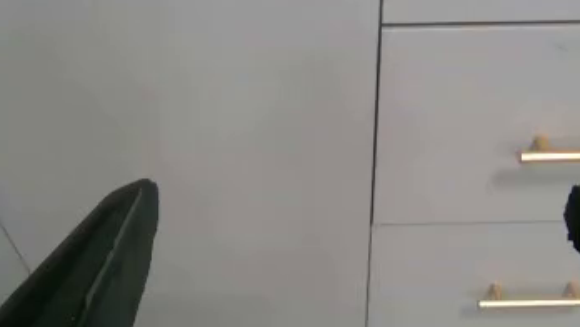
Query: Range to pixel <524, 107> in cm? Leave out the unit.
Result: 51.9
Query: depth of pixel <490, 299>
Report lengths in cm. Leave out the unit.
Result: 69.9
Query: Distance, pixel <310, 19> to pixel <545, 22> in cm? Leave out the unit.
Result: 20.1
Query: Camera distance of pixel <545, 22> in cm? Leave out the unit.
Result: 46.2
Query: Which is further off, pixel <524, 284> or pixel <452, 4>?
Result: pixel <524, 284>
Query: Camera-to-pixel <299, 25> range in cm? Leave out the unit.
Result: 48.3
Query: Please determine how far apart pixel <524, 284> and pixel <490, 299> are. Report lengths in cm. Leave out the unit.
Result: 4.9
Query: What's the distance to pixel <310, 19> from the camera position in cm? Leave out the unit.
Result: 47.9
